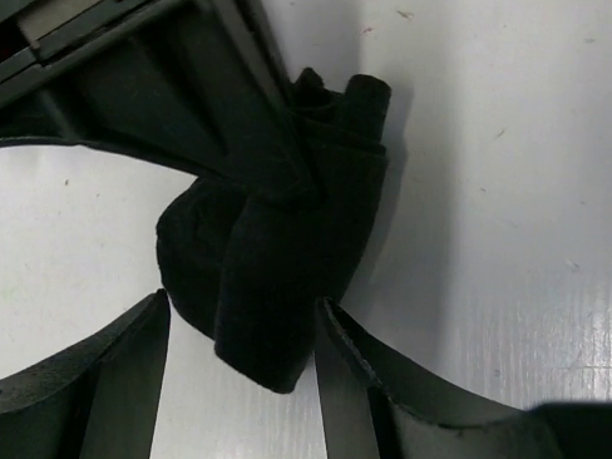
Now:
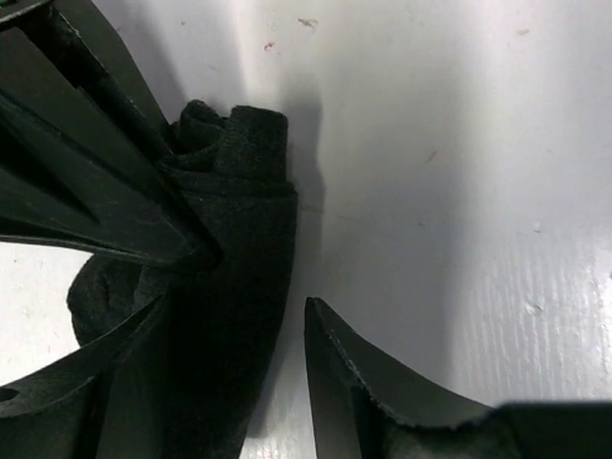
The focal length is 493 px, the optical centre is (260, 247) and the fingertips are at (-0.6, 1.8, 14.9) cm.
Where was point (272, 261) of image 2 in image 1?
[368, 207]
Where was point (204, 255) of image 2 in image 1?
[313, 194]
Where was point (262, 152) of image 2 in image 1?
[376, 115]
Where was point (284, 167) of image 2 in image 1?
[381, 132]
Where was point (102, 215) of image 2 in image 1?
[232, 147]
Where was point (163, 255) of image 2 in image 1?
[274, 191]
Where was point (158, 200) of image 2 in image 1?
[291, 140]
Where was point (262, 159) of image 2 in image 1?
[375, 121]
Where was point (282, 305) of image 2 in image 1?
[364, 248]
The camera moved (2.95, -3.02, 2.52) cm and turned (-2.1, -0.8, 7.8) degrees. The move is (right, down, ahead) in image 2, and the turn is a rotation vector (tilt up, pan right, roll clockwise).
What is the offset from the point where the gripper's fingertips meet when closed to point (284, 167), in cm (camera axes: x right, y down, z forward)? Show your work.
Same point in image 1: (381, 132)
Lens distortion: small
With the camera's turn undone = (381, 132) rotated by (2.1, 0.8, -7.8) degrees = (371, 96)
Disparity in x = 371 − 284 = 87 px
Pixels from centre = 371 − 260 = 111 px
Depth = (focal length × move right − pixels from centre × move ahead) ÷ disparity = (493 × 2.95 − 111 × 2.52) ÷ 87 = (1454.35 − 279.72) ÷ 87 = 1174.63 ÷ 87 = 13.5 cm
Right of the camera = (x − centre x) × depth ÷ focal length = (284 − 260) × 13.5 ÷ 493 = 0.7 cm
Down from the camera = (y − centre y) × depth ÷ focal length = (167 − 247) × 13.5 ÷ 493 = -2.2 cm
Offset = (right, down, depth) − fingertips = (0.7, -2.2, 13.5) − (-0.6, 1.8, 14.9) = (1.3, -4.0, -1.4) cm
Would closing now pinch that exact spot? no
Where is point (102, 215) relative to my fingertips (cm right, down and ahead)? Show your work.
Same point in image 1: (232, 147)
Lens distortion: small
With the camera's turn undone = (232, 147) rotated by (2.1, 0.8, -7.8) degrees = (224, 132)
Disparity in x = 224 − 102 = 122 px
Pixels from centre = 224 − 260 = -36 px
Depth = (focal length × move right − pixels from centre × move ahead) ÷ disparity = (493 × 2.95 − (-36) × 2.52) ÷ 122 = (1454.35 − (-90.72)) ÷ 122 = 1545.07 ÷ 122 = 12.7 cm
Right of the camera = (x − centre x) × depth ÷ focal length = (102 − 260) × 12.7 ÷ 493 = -4.1 cm
Down from the camera = (y − centre y) × depth ÷ focal length = (215 − 247) × 12.7 ÷ 493 = -0.8 cm
Offset = (right, down, depth) − fingertips = (-4.1, -0.8, 12.7) − (-0.6, 1.8, 14.9) = (-3.5, -2.6, -2.2) cm
Would closing now pinch that exact spot? no
